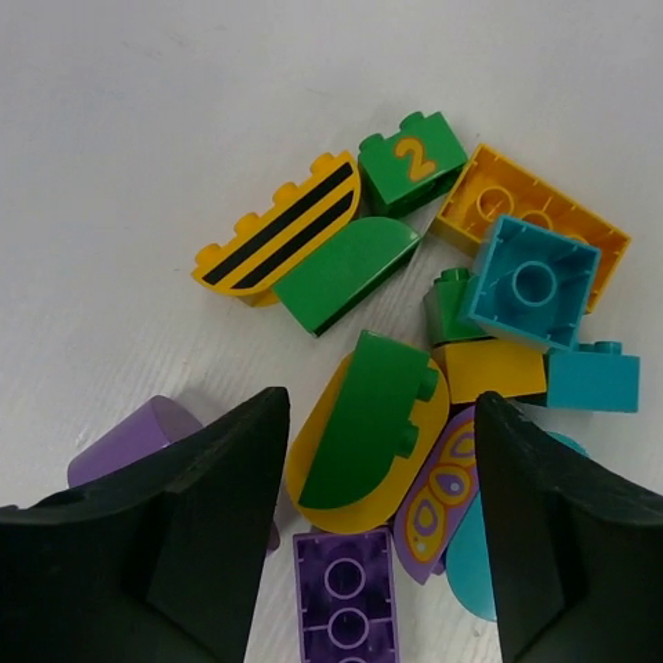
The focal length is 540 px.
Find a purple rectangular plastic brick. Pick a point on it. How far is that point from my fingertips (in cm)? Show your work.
Where the fingertips would meet: at (377, 401), depth ≈ 14.9 cm
Purple rectangular plastic brick: at (343, 572), depth ≈ 17.5 cm
Forward = object depth - fingertip depth = 17.5 - 14.9 = 2.6 cm
Right of the fingertips ≈ -1.2 cm
Down from the fingertips ≈ 5.9 cm
Distance = √(forward² + right² + down²) = √(2.6² + (-1.2)² + 5.9²) = 6.6 cm
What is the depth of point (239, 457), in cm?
10.7
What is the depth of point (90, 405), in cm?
18.7
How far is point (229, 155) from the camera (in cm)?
19.6
